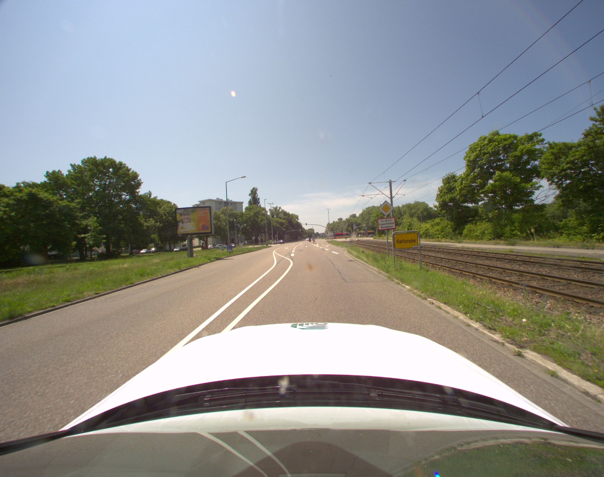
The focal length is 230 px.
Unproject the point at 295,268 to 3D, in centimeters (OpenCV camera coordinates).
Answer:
(-56, 159, 1155)

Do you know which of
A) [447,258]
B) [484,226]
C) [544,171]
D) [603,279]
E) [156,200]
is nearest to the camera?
[603,279]

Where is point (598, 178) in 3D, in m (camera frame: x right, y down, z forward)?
(18.60, -3.65, 14.35)

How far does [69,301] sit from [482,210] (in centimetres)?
3236

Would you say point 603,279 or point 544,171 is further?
point 544,171

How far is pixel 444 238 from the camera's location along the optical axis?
3130 cm

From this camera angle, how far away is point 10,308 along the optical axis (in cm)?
583

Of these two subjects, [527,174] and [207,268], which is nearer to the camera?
[207,268]

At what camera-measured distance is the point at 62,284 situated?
9.17 m

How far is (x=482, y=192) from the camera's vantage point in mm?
24132

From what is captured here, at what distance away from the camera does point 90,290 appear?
7814 millimetres

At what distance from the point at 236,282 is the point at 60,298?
16.5 ft

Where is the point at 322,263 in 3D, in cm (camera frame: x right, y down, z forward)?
(98, 155, 1361)

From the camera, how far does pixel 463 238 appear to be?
97.3ft

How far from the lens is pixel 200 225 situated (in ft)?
73.4

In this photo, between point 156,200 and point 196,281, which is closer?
point 196,281

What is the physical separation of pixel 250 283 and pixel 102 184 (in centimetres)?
6410

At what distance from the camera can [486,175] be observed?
75.4 ft

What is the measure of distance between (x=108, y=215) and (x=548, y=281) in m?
57.3

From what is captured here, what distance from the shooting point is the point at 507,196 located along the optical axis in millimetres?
21840

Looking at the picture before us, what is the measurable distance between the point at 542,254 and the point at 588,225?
794 cm

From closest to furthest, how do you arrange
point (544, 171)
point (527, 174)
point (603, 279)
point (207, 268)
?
point (603, 279)
point (207, 268)
point (544, 171)
point (527, 174)

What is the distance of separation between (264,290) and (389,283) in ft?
12.8
